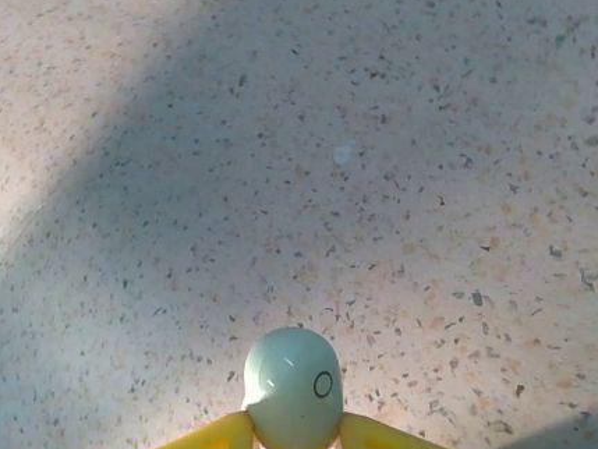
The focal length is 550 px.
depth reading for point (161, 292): 23.6 centimetres
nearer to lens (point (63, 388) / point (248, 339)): point (248, 339)
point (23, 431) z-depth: 26.0 centimetres
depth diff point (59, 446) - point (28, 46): -8.8 centimetres
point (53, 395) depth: 25.5 centimetres
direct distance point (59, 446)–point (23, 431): 2.8 centimetres
